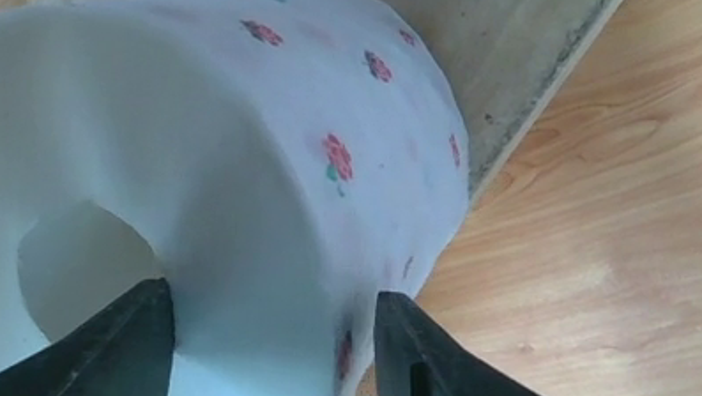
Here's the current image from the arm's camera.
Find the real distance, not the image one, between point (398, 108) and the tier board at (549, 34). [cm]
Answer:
roughly 5.6 centimetres
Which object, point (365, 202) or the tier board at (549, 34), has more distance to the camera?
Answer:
the tier board at (549, 34)
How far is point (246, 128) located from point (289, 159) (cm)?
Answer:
roughly 0.9 centimetres
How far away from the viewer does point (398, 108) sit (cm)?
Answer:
roughly 18.5 centimetres
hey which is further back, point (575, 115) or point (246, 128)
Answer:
point (575, 115)
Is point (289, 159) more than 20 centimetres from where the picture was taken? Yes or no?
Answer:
no
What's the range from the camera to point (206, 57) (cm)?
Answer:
roughly 12.9 centimetres
